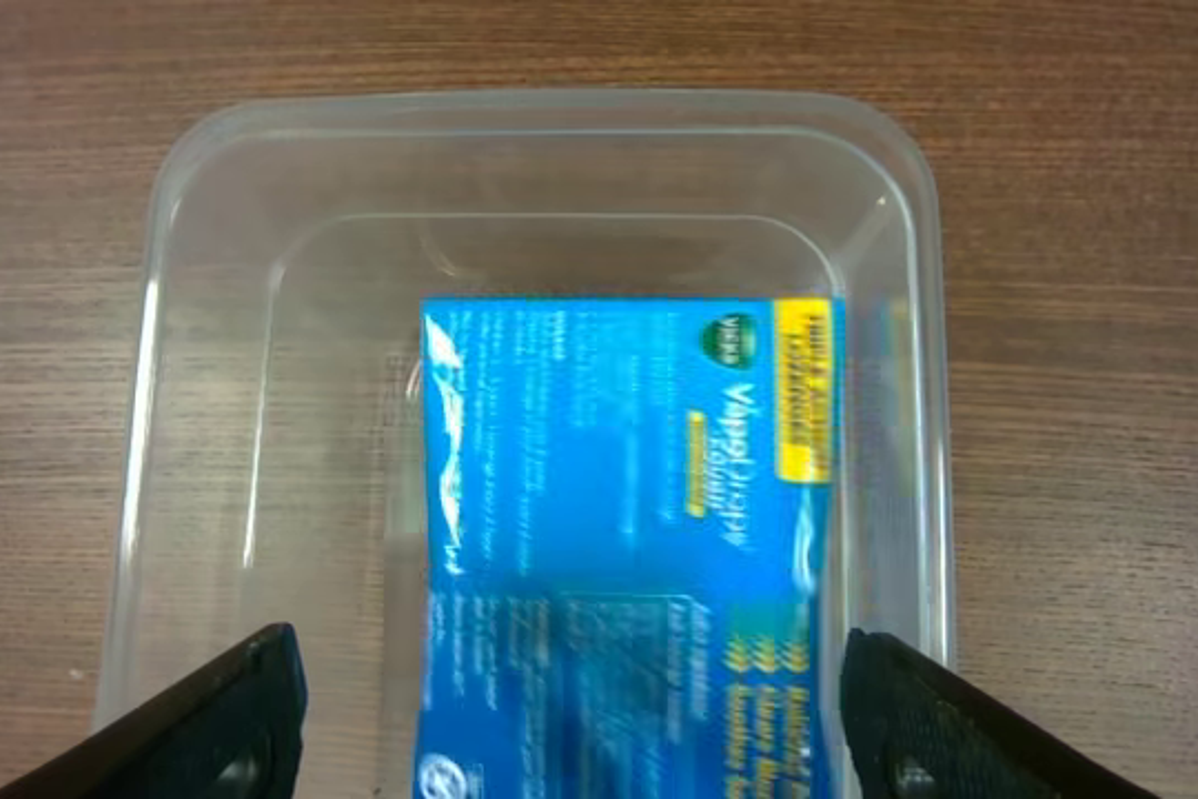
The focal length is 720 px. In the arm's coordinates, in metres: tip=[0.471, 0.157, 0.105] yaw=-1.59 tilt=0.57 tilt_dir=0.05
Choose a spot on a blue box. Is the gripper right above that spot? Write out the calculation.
Blue box: pixel (631, 555)
Spot straight below the gripper: (598, 615)
Offset right in the picture ≈ 0.006 m
Offset up in the picture ≈ 0.010 m
Picture right, in the arm's axes = (cos(yaw), sin(yaw)) = (cos(-1.59), sin(-1.59)) = (-0.019, -1.000)
Picture up, in the arm's axes = (-sin(yaw), cos(yaw)) = (1.000, -0.019)
Move = offset right × picture right + offset up × picture up = 0.006 × (-0.019, -1.000) + 0.010 × (1.000, -0.019) = (0.010, -0.006) m
New position = tip + move = (0.471, 0.157) + (0.010, -0.006) = (0.481, 0.151) m
Length of the move = √(0.010² + (-0.006)²) = 0.012 m
Lined up (within 0.02 m)? 0.012 < 0.02, so yes
